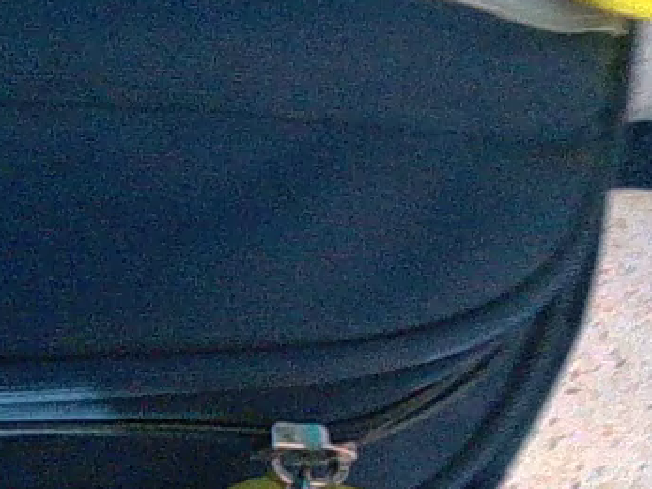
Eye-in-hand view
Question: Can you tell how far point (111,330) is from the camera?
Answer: About 8.7 centimeters

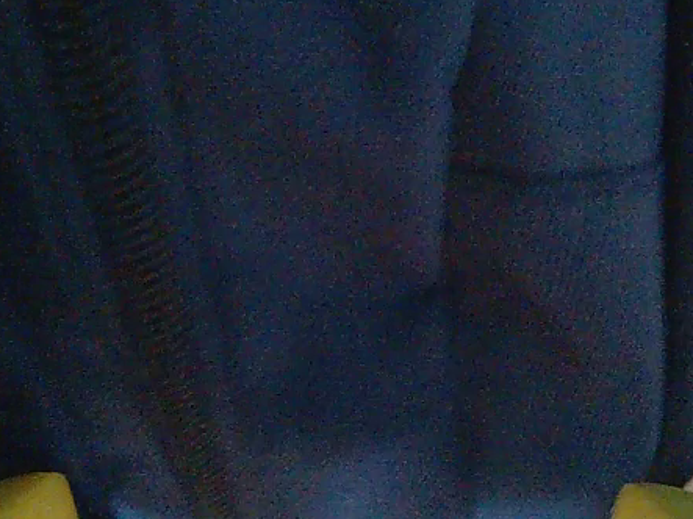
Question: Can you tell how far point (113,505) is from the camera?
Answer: About 10.1 centimeters

